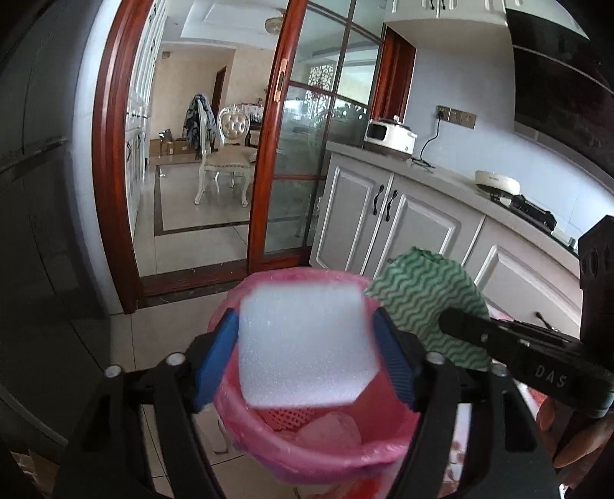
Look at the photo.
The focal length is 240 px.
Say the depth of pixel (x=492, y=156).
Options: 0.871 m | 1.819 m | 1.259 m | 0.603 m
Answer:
0.871 m
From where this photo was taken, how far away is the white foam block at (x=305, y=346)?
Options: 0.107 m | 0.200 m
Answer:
0.107 m
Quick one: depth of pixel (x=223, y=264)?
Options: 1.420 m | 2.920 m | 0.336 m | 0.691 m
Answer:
1.420 m
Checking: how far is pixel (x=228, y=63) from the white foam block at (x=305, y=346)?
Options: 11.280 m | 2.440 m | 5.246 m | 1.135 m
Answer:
5.246 m
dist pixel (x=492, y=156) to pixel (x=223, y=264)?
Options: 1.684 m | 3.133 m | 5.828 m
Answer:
1.684 m
